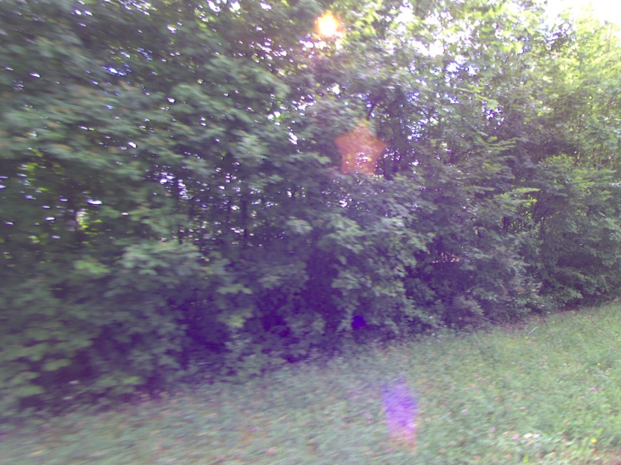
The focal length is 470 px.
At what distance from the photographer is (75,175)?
11.2 feet

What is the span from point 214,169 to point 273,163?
1.77ft

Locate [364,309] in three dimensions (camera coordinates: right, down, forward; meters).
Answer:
(0.68, 0.93, 5.90)

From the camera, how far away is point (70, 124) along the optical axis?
353 centimetres

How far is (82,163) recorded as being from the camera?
3235 millimetres

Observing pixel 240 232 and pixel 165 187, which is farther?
pixel 240 232

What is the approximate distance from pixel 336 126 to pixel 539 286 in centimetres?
680

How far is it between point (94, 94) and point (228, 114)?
3.34ft

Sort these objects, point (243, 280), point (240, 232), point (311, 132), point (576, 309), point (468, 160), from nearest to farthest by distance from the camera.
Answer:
point (311, 132)
point (243, 280)
point (240, 232)
point (468, 160)
point (576, 309)

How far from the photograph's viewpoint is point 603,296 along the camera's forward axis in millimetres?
9527

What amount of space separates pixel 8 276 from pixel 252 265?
1882 millimetres

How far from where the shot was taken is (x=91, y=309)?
3.51 metres

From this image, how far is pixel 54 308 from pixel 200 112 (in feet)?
5.74

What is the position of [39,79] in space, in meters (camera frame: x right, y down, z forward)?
(-1.80, -0.98, 3.32)

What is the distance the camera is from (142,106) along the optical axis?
434 cm

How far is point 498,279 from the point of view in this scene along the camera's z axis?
6.82 m

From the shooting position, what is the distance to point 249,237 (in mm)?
5215

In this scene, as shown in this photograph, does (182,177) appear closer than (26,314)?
No

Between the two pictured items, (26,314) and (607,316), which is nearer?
(26,314)

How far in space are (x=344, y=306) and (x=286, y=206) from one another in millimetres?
1913

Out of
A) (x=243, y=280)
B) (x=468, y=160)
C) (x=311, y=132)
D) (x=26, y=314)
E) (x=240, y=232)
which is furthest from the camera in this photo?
(x=468, y=160)

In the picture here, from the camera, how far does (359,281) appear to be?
584 centimetres

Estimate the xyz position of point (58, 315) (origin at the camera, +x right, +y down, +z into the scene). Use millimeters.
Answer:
(-1798, 575, 3524)
